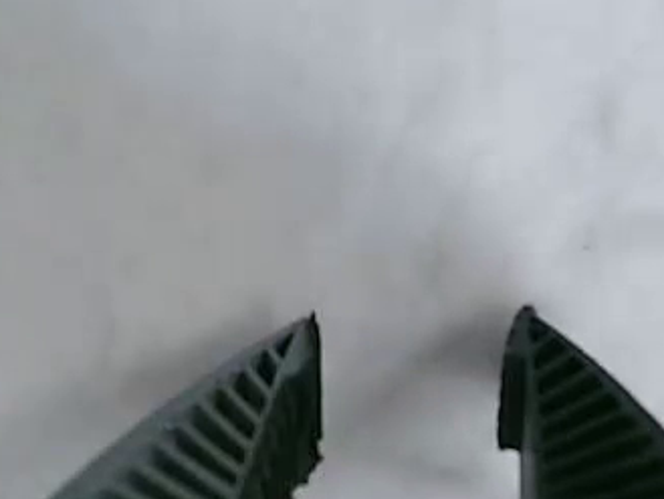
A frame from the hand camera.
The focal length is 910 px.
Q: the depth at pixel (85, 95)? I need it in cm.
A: 15.6 centimeters.
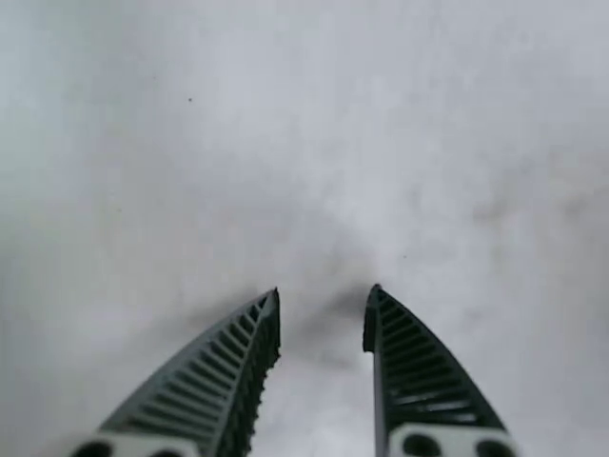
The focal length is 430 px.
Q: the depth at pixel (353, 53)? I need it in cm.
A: 12.6 centimeters.
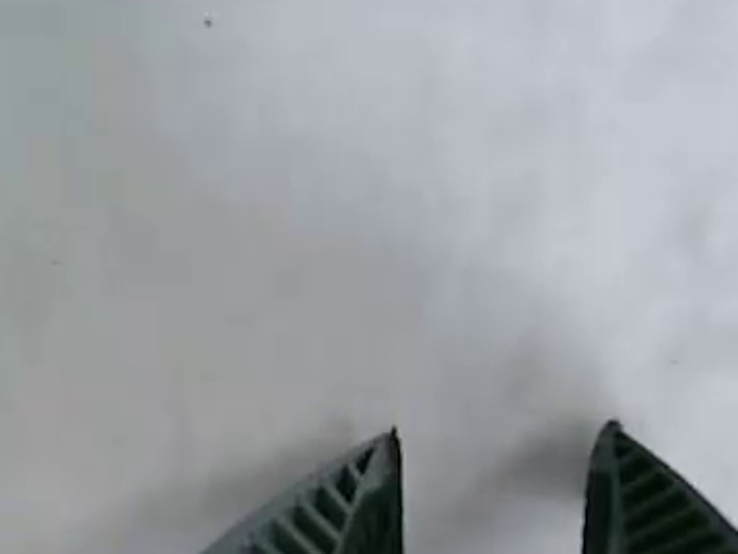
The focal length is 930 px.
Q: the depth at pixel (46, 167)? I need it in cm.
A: 13.8 centimeters.
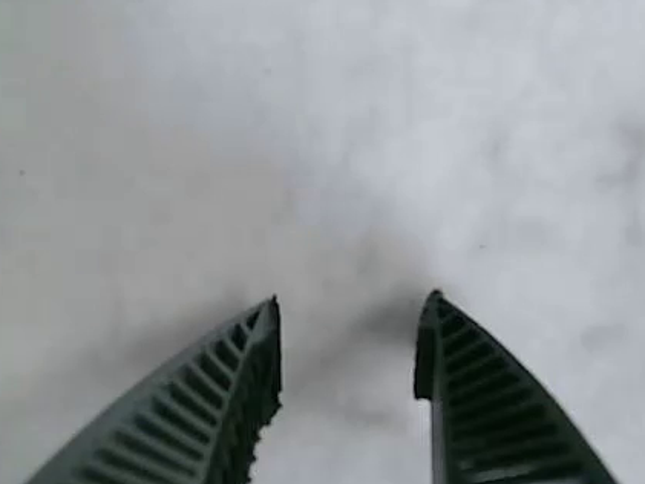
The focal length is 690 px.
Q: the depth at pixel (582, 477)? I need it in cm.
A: 8.4 centimeters.
